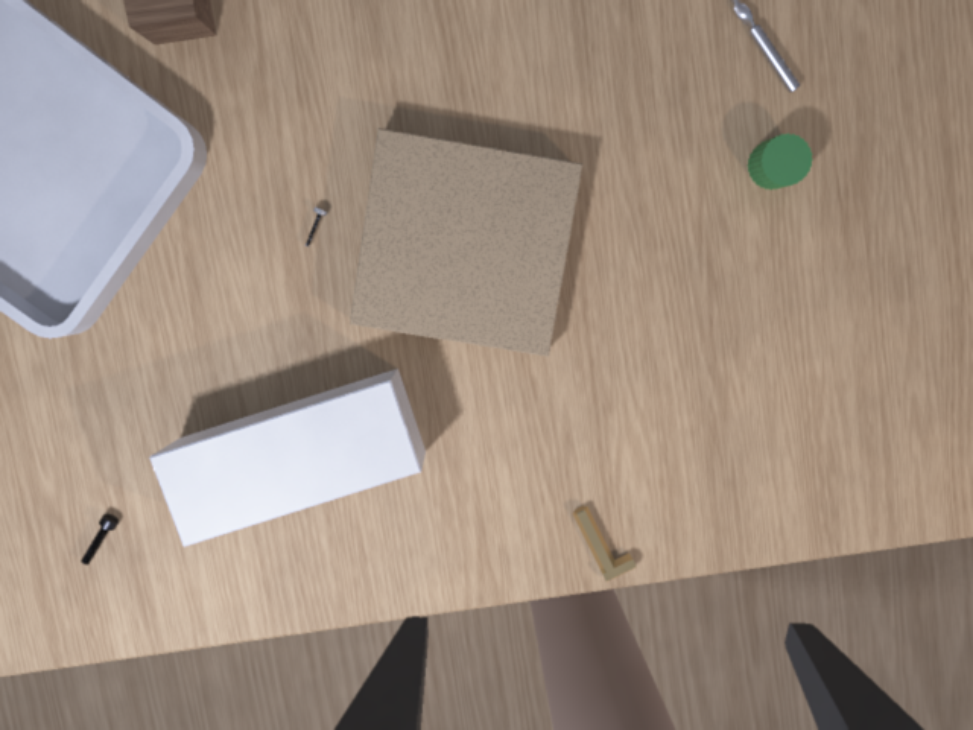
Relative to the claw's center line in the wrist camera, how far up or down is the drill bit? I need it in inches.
2.5 in up.
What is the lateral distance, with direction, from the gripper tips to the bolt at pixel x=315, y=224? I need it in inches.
4.3 in to the left.
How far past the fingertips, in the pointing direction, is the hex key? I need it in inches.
10.3 in.
